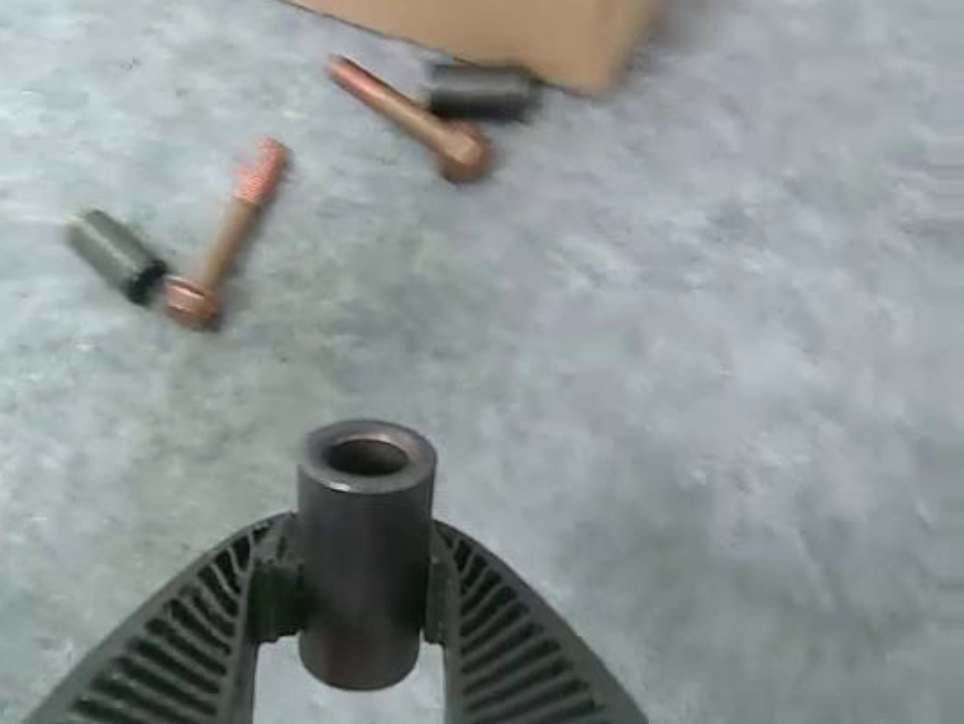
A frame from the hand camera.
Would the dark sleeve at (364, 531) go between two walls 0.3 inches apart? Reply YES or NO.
NO
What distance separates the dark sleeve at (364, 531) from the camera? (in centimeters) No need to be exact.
The camera is 11 centimeters from the dark sleeve at (364, 531).
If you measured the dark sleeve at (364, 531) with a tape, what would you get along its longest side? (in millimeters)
Approximately 41 millimeters.
